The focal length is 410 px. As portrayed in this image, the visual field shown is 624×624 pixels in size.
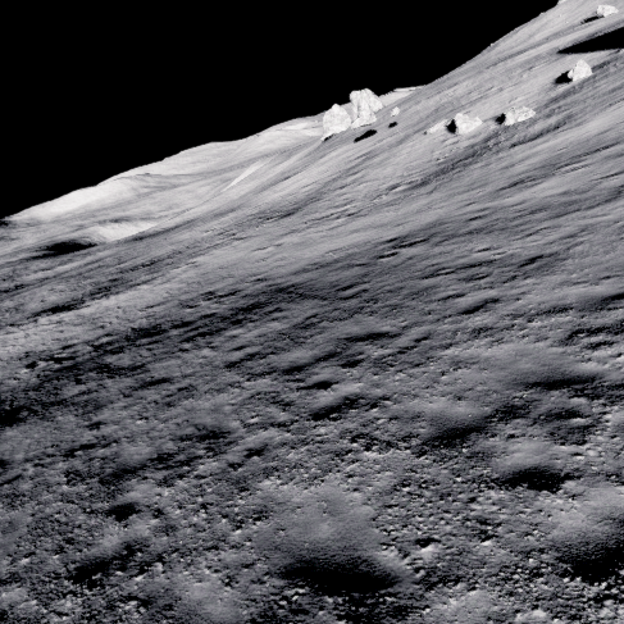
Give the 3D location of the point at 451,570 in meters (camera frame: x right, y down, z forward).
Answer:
(1.34, 2.51, 3.98)

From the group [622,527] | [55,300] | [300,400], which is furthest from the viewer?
[55,300]

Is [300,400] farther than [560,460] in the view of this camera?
Yes

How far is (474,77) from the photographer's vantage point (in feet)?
177

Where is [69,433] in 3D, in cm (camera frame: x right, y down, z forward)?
(-598, 300, 950)

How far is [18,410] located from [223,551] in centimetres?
1107

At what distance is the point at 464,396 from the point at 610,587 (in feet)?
10.2

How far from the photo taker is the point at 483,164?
2272 cm

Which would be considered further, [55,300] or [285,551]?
[55,300]

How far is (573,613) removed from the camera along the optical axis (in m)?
3.41

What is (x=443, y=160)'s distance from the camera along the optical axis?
2798cm

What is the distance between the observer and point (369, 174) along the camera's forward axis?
114ft

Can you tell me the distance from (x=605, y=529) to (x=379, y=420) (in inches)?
120

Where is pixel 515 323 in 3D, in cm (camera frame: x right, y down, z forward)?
(375, 23, 797)

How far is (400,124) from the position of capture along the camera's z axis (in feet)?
161

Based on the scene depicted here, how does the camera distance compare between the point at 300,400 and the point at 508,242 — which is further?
the point at 508,242

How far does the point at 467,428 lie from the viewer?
5.78 meters

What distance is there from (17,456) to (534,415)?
10.8m

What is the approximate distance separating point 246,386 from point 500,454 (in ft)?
17.9

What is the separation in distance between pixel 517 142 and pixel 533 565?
24558 millimetres

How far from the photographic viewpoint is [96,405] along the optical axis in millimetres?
10736

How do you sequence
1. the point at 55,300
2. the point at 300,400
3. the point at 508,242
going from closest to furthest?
the point at 300,400
the point at 508,242
the point at 55,300

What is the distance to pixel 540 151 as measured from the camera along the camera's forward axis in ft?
66.0
